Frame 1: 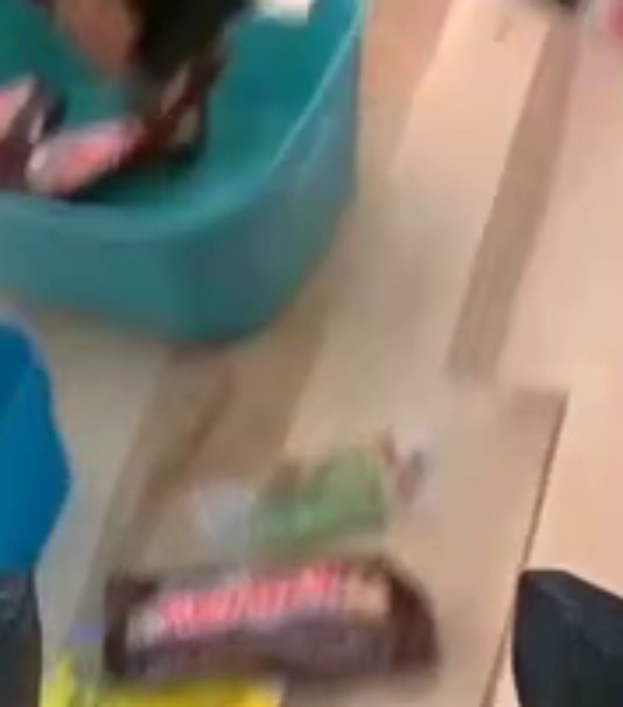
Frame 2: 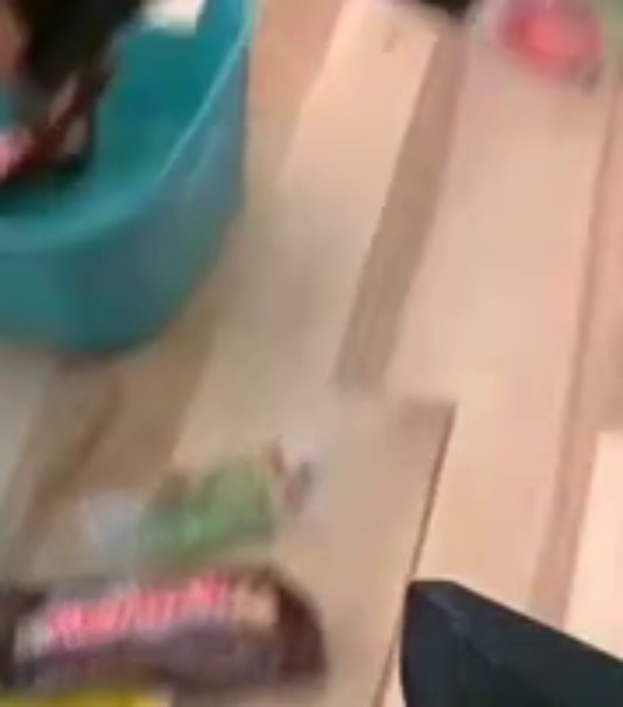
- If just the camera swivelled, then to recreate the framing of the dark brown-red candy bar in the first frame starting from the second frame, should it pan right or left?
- Left.
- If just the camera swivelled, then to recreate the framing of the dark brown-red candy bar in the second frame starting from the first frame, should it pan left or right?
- Right.
